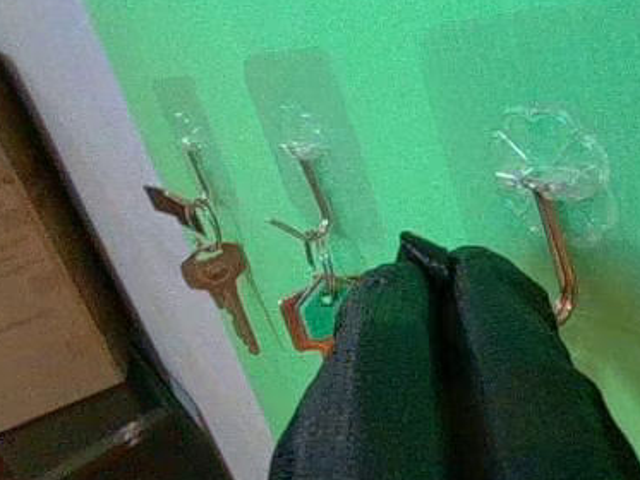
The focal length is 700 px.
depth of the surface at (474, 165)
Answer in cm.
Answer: 12.1 cm
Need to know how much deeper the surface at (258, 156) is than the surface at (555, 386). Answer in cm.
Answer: 15.2 cm
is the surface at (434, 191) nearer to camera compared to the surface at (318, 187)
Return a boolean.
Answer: True
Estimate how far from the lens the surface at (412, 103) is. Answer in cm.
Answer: 13.0 cm
